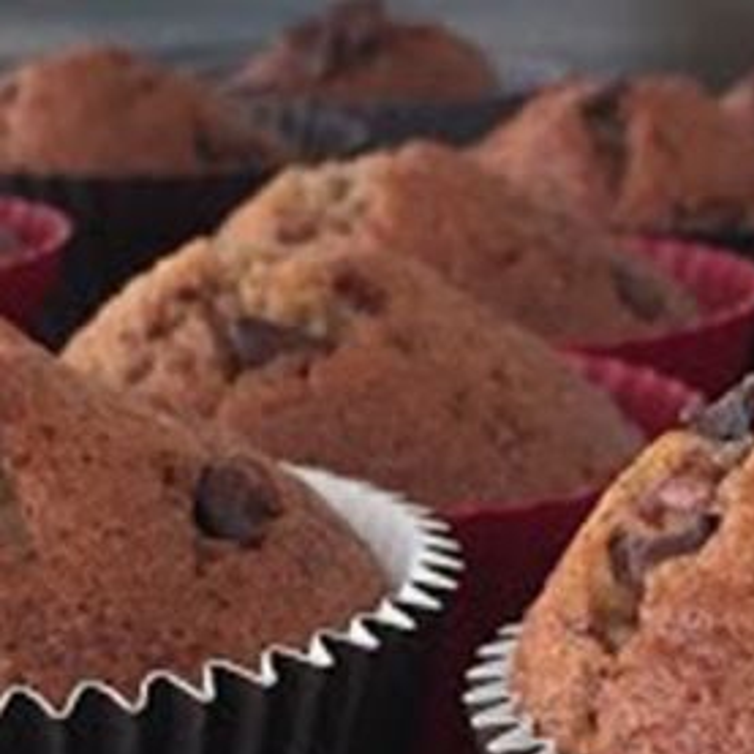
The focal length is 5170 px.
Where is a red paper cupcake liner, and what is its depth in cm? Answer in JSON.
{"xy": [513, 581], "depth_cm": 60.1}
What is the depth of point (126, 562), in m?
0.54
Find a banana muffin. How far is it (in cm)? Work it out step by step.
Position in the image: (360, 374)
Edges: (110, 303), (632, 450)
Span in the image = √((632 - 110)² + (450 - 303)²) = 542 px
Physical span ≈ 6.5 cm
Depth = focal length × physical span / span in the image = 5170 × 6.5 / 542 = 62.0 cm
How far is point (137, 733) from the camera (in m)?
0.52
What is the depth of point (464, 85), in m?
0.94
